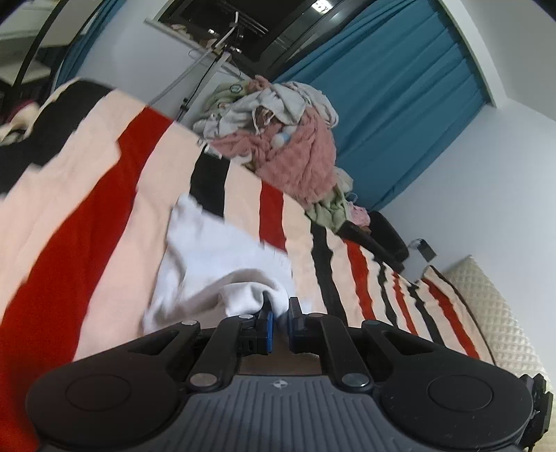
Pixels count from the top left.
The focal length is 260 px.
Report the depth value at the striped blanket at 87,194. Use feet.
0.9 ft, roughly.
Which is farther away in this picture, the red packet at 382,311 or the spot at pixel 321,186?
I can't tell, because I don't see any red packet.
Seen from the camera, which is farther off, the spot at pixel 319,159 or the spot at pixel 134,333?
The spot at pixel 319,159 is deeper.
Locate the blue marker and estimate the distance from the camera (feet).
There isn't a blue marker in this view.
Give the pixel coordinates of a blue curtain.
400,104
